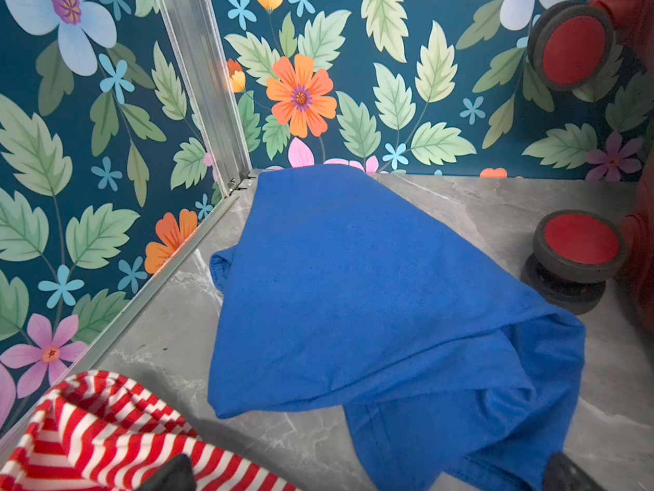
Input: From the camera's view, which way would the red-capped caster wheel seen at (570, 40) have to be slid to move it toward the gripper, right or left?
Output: Left.
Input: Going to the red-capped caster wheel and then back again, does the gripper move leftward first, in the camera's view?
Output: No.
